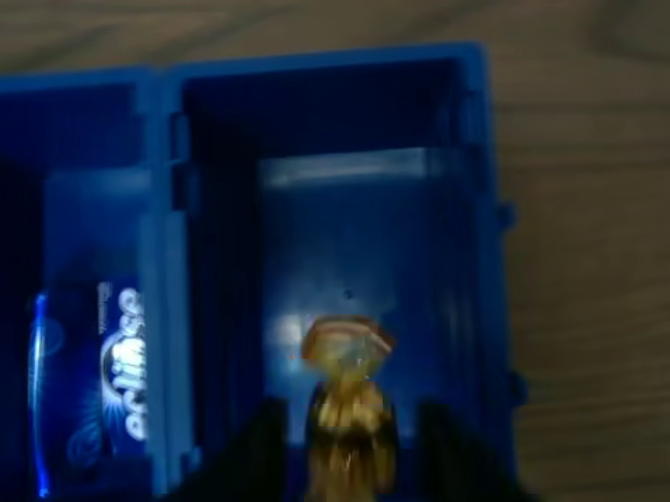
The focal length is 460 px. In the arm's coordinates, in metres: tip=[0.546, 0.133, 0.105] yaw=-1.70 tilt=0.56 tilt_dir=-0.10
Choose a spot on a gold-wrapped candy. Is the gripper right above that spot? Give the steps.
Gold-wrapped candy: pixel (346, 368)
Where the gripper would land: (359, 397)
Gap right in the picture ≈ -0.002 m
Gap up in the picture ≈ 0.009 m
Picture right, in the arm's axes = (cos(yaw), sin(yaw)) = (cos(-1.70), sin(-1.70)) = (-0.129, -0.992)
Picture up, in the arm's axes = (-sin(yaw), cos(yaw)) = (0.992, -0.129)
Move = gap right × picture right + gap up × picture up = -0.002 × (-0.129, -0.992) + 0.009 × (0.992, -0.129) = (0.009, 0.001) m
New position = tip + move = (0.546, 0.133) + (0.009, 0.001) = (0.555, 0.134) m
Length of the move = √(0.009² + 0.001²) = 0.009 m
Lined up (within 0.02 m)? 0.009 < 0.02, so yes
